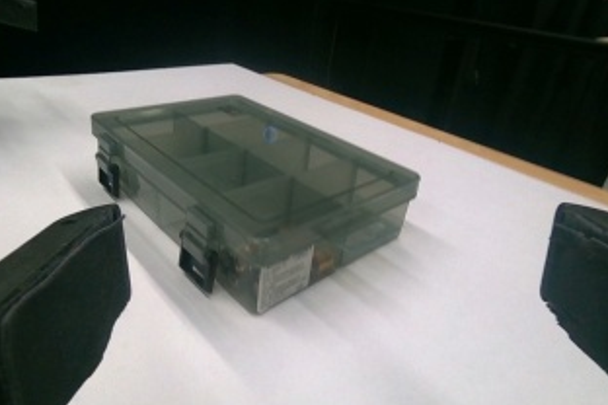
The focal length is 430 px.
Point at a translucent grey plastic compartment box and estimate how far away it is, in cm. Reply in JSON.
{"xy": [273, 201], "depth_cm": 22.3}
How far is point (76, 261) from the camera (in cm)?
6.8
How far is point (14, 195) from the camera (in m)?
0.283
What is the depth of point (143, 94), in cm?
51.4
